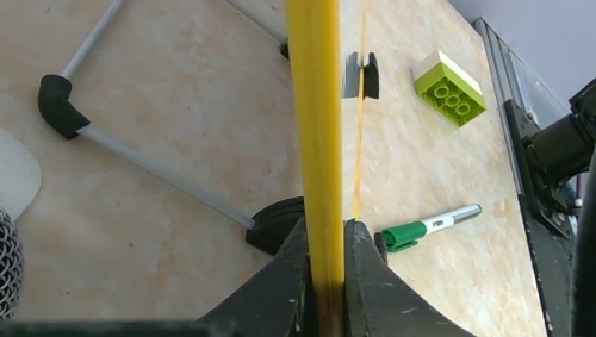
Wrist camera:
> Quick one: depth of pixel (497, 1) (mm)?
Roughly 777 mm.
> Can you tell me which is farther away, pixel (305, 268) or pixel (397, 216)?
Pixel (397, 216).
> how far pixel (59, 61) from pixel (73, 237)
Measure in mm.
Roughly 79 mm.
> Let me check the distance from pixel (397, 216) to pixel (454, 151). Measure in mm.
Roughly 148 mm.
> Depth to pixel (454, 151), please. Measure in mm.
Roughly 450 mm.
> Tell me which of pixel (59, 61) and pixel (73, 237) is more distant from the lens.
Pixel (59, 61).
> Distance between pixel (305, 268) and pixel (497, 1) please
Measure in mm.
Roughly 789 mm.
